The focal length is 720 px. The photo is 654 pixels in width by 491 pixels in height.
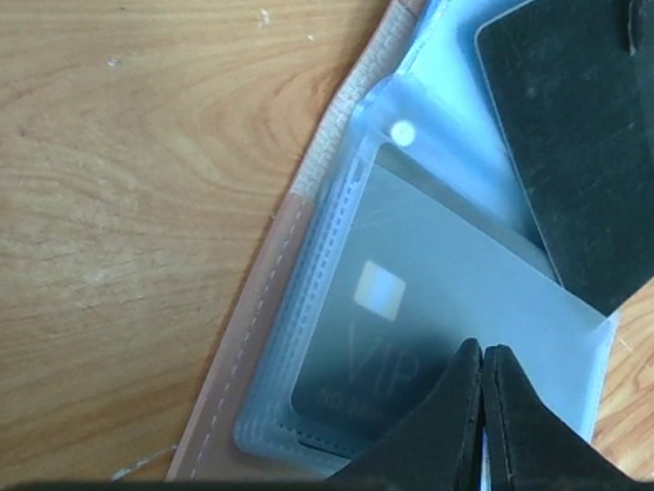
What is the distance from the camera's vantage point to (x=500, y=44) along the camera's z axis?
0.139 metres

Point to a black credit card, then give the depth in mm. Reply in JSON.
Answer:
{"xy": [598, 147], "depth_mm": 153}

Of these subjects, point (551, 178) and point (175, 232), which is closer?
point (175, 232)

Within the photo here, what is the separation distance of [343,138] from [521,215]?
47 mm

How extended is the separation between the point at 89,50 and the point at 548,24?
8.2cm

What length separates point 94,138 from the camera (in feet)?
0.393

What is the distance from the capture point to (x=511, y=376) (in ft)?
0.384

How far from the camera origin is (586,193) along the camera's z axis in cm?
15.8

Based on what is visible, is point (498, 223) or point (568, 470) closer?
point (568, 470)

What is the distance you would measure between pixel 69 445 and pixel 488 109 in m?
0.099

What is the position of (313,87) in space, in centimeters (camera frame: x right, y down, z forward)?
(-0.2, -3.0, 14.1)

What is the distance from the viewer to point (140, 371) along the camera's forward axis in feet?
0.409

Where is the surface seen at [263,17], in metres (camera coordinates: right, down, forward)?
(-0.010, -0.041, 0.135)

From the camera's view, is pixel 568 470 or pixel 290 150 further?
pixel 290 150

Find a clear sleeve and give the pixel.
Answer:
(530, 322)

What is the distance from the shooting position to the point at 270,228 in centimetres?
13.6

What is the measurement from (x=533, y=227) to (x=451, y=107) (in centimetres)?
3.6

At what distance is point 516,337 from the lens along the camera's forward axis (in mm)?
158

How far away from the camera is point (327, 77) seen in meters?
0.142
